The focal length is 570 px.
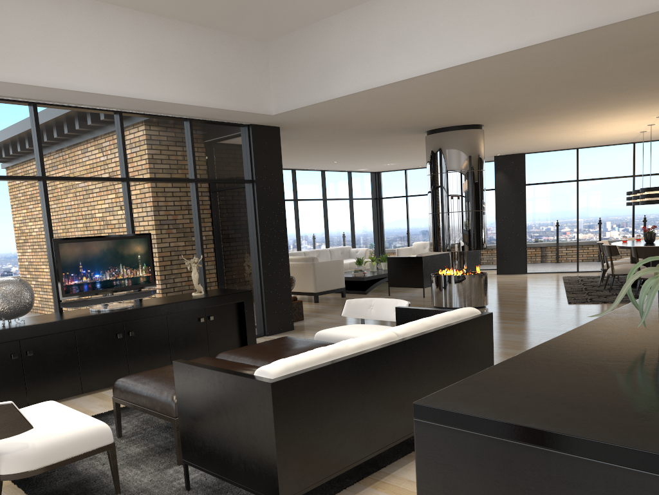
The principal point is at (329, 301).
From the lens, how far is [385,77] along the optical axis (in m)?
5.54

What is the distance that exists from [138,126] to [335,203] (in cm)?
843

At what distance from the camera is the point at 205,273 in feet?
22.5

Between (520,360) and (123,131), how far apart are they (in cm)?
569

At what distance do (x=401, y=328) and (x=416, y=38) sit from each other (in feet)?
10.7

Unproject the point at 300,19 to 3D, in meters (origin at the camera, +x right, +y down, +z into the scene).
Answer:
(-0.30, -3.00, 6.03)

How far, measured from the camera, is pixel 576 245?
502 inches

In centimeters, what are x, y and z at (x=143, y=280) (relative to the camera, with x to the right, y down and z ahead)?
(-190, -22, 580)

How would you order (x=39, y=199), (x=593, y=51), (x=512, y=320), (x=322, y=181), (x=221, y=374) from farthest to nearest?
(x=322, y=181), (x=512, y=320), (x=39, y=199), (x=593, y=51), (x=221, y=374)

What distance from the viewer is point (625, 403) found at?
103 centimetres

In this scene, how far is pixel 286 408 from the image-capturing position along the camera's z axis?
2571 mm

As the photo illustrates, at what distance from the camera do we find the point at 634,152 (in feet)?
39.4

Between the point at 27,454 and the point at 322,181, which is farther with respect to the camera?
the point at 322,181

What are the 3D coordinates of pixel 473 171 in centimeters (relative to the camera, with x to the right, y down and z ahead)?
(213, -194, 841)

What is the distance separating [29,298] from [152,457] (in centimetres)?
216

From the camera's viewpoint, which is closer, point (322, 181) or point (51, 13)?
point (51, 13)

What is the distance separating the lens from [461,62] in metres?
4.98

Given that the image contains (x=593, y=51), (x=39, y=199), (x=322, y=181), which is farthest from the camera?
(x=322, y=181)

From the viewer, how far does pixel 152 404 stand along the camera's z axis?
361 cm

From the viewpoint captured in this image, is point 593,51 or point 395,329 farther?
point 593,51

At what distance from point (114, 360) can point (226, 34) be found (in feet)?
12.0

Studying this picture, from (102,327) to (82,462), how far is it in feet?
6.24

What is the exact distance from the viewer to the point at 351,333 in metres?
5.11
